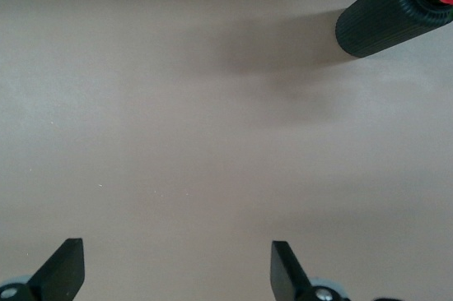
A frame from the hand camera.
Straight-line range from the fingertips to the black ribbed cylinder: 426 millimeters.
